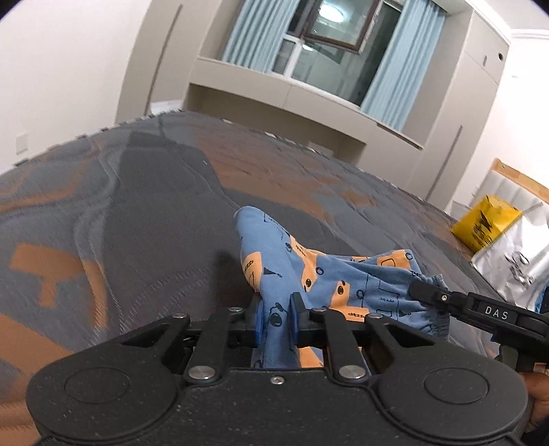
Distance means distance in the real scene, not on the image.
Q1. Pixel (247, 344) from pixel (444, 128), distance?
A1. about 234 centimetres

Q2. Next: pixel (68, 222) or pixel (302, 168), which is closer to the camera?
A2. pixel (68, 222)

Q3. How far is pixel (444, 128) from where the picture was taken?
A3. about 169 centimetres

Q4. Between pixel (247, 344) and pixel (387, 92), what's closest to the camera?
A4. pixel (247, 344)

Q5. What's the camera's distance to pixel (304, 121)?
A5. about 197 centimetres

